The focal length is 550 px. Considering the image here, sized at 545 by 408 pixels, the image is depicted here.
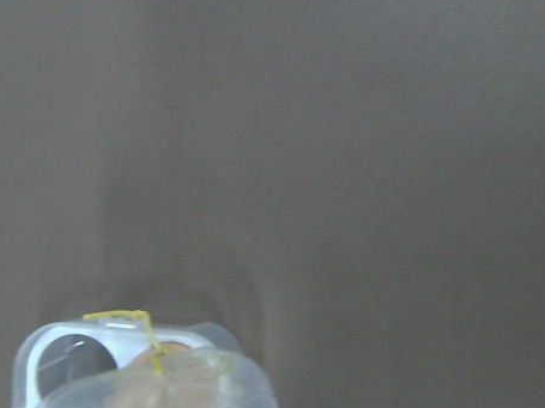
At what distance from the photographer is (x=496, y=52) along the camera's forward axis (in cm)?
25.2

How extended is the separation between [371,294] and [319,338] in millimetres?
32

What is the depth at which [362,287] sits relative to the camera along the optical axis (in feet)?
0.856

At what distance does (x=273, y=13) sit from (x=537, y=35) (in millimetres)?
123

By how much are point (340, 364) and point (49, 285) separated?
0.157 metres

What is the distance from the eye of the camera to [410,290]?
256mm

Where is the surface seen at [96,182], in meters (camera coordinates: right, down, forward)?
(-0.093, -0.011, 0.291)

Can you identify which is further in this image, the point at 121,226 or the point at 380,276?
the point at 121,226

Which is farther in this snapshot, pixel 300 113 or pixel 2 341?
pixel 2 341

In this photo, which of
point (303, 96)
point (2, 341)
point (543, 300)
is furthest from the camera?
point (2, 341)

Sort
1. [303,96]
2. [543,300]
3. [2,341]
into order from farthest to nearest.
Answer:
[2,341]
[303,96]
[543,300]

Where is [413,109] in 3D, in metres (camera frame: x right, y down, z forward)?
(0.066, -0.044, 0.258)

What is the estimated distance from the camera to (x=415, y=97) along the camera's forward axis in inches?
10.18

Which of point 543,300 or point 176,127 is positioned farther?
point 176,127

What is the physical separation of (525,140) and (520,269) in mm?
58

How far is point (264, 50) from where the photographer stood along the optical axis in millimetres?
274

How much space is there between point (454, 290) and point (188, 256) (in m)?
0.128

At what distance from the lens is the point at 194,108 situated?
0.281 meters

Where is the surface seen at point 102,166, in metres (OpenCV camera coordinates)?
(-0.090, -0.020, 0.290)

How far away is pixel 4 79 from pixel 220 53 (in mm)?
126

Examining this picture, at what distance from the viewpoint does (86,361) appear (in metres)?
0.269

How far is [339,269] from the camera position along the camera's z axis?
0.864 ft

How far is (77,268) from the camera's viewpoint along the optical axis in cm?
29.1
